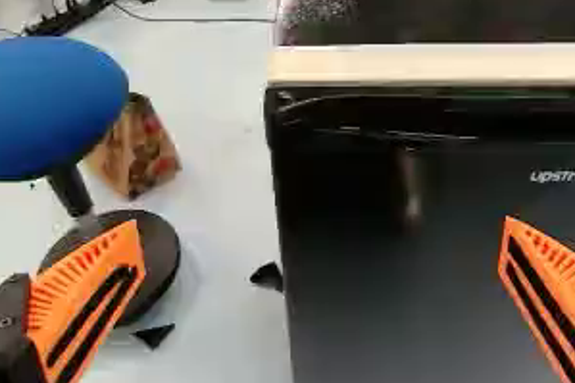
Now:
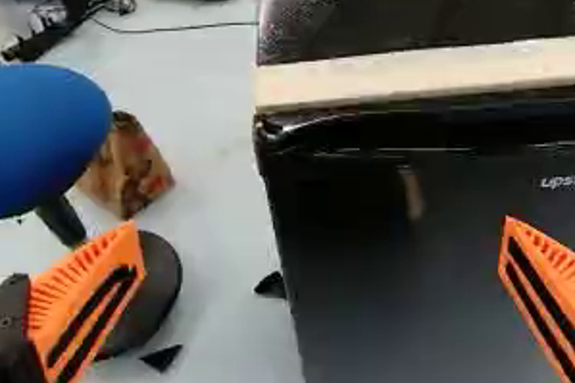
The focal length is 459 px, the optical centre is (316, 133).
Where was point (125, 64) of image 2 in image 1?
[144, 50]
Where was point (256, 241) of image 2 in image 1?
[255, 231]
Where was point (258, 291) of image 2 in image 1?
[253, 280]
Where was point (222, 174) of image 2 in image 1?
[228, 164]
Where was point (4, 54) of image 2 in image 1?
[28, 31]
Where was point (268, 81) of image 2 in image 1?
[282, 60]
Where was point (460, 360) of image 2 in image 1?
[443, 353]
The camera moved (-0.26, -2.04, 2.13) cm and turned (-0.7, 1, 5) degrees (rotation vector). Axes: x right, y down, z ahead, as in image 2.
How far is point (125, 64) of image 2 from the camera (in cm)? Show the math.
Same point in image 1: (144, 50)
Lens distortion: small
Corrected for the turn = (144, 50) rotated by (0.7, -1, -5) degrees = (128, 59)
Shift in y = 59 − 64 = -5 px, too small to triangulate
Estimated depth ≈ 181.3 cm
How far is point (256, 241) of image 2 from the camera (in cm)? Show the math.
Same point in image 1: (255, 231)
Lens distortion: small
Corrected for the turn = (255, 231) rotated by (0.7, -1, -5) degrees = (256, 231)
Shift in y = 231 − 241 = -10 px
Pixels from centre = 231 − 133 = 98 px
Depth = (focal length × move down − pixels from centre × move ahead) ÷ shift = (459 × (-2.04) − 98 × 2.13) ÷ (-10) = (-936.36 − 208.74) ÷ (-10) = -1145.1 ÷ (-10) = 114.5 cm
